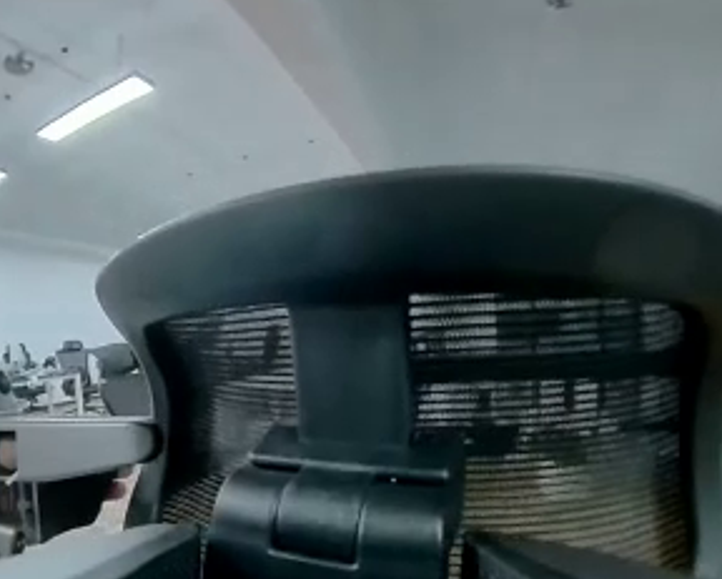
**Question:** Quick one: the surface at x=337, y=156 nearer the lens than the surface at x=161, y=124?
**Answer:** no

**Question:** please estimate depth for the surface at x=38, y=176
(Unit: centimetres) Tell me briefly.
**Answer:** About 396 cm from the camera.

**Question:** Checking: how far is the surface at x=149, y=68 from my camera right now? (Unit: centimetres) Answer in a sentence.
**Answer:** It's about 277 cm away.

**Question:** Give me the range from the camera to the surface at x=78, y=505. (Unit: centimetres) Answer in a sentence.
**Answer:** I'd estimate 18 cm.

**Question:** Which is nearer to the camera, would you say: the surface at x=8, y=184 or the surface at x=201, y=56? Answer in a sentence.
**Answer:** That would be the surface at x=201, y=56.

